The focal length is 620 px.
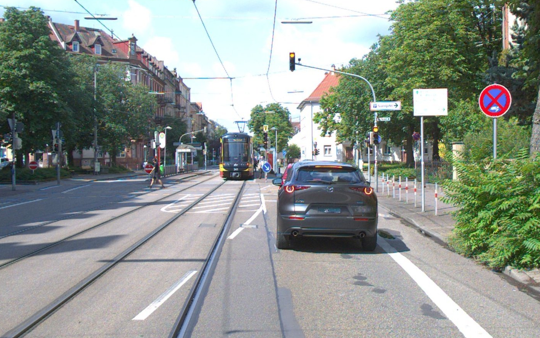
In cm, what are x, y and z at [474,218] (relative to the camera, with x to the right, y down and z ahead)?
(355, 81, 1060)

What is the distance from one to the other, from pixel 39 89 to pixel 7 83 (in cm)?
241

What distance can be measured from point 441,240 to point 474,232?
325 centimetres

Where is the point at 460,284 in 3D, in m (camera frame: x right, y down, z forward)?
(2.49, 1.44, 8.01)

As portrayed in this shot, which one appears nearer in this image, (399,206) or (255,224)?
(255,224)

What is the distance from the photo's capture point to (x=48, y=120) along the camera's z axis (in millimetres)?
53735

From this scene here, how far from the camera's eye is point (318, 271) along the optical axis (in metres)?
8.69

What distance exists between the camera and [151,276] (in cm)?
835

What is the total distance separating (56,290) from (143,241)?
4490mm

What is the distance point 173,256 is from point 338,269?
9.03ft

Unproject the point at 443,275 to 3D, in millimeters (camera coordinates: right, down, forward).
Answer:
(2435, 1425, 8613)

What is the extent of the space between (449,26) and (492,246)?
2865 cm

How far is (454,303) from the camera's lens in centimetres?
711

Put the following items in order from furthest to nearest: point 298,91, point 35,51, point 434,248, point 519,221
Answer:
point 298,91 → point 35,51 → point 434,248 → point 519,221

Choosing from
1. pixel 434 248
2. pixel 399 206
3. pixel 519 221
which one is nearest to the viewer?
pixel 519 221

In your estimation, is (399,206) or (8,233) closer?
(8,233)

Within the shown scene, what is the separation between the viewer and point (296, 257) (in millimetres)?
10059

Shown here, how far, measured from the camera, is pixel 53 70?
165 ft

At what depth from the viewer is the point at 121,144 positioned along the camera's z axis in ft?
257

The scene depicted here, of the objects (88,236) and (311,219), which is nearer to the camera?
(311,219)

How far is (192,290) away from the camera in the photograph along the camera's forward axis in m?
7.42

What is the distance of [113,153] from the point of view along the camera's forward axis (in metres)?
77.4

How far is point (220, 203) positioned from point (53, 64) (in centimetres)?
3500
